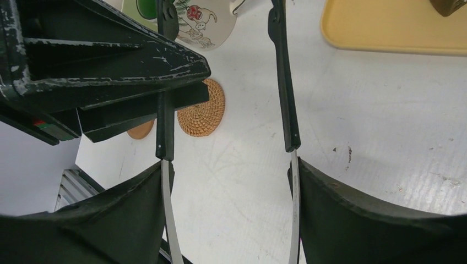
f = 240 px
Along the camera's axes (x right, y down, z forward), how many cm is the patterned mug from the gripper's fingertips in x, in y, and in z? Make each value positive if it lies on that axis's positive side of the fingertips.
-3.6, -18.0, 17.5

